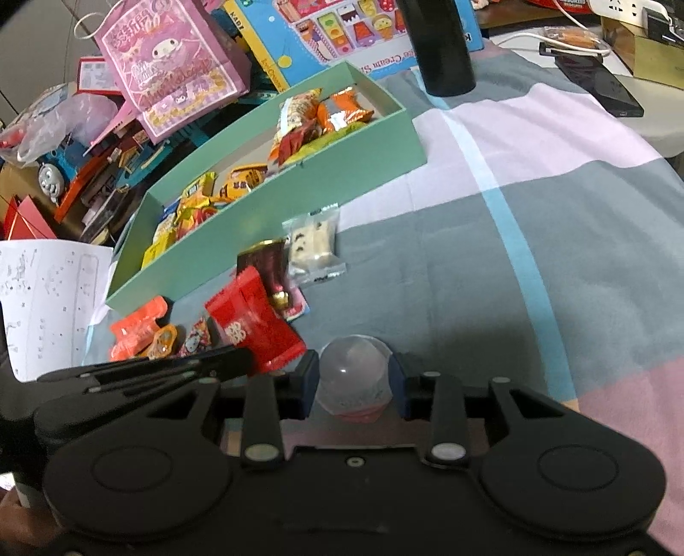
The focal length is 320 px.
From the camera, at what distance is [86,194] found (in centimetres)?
63.6

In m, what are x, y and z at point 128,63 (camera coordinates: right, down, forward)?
(-0.378, -0.365, 0.332)

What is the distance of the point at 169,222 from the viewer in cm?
40.8

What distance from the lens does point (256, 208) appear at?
259 millimetres

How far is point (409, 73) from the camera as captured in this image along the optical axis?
1.284 feet

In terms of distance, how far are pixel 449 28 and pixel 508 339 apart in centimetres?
32.0

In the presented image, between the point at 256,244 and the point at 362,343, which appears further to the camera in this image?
the point at 256,244

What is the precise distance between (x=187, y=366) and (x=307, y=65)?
1.468ft

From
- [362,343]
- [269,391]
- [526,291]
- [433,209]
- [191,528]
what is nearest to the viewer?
[191,528]

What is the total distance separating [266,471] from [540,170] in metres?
0.258

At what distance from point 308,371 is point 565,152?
255 millimetres

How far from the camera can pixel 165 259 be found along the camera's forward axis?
27.2cm

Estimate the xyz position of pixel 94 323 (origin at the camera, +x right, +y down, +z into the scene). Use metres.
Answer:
(-0.466, 0.074, 0.426)

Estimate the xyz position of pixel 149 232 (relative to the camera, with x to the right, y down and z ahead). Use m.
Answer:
(-0.315, -0.076, 0.415)

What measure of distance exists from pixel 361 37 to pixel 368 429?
48.7 centimetres

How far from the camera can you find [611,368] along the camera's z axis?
12.5cm

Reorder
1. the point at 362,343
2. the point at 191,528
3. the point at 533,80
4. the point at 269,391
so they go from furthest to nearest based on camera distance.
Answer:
the point at 533,80, the point at 362,343, the point at 269,391, the point at 191,528

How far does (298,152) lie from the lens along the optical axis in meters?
0.262

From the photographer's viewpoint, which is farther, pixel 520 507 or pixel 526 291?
pixel 526 291

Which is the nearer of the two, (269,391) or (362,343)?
(269,391)

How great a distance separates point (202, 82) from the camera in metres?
0.405

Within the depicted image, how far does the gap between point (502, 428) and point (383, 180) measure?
23.9cm

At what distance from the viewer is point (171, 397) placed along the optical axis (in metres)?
0.076
